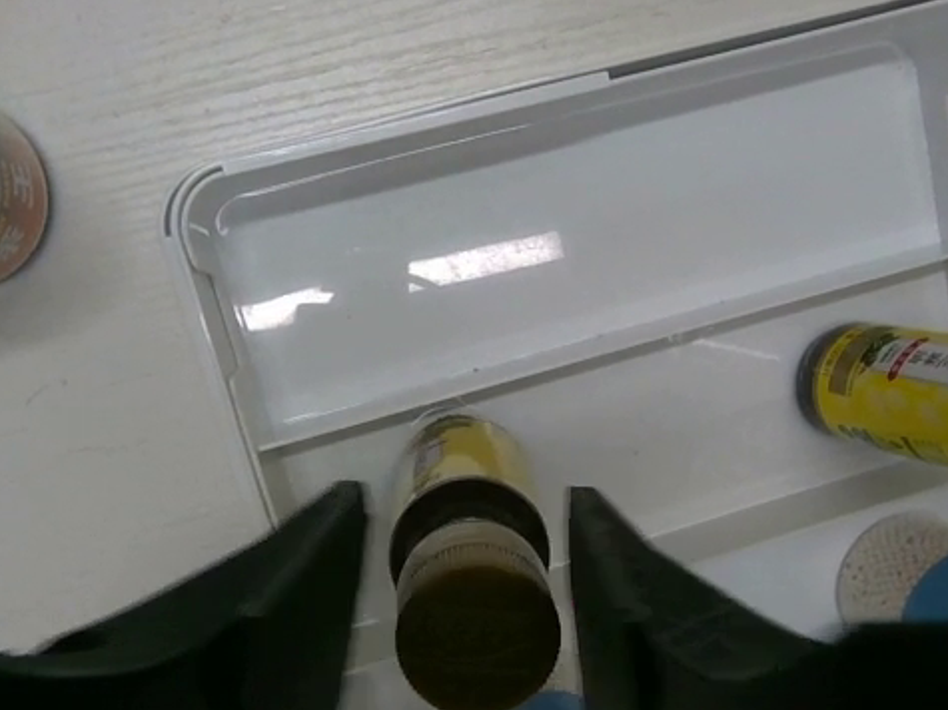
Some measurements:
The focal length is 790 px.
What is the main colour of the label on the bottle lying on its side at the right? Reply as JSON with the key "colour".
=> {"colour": "yellow"}
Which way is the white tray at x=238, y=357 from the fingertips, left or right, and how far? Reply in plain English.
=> To line the gripper up with the white tray at x=238, y=357, it needs to move 7.9 cm left.
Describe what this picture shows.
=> A dark two-fingered gripper is positioned around an upright bottle with a dark lid, next to a white divided tray on a pale surface, with a similar bottle lying on its side to the right.
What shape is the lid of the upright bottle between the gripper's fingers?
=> Round
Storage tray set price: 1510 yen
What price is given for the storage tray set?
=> 1510 yen
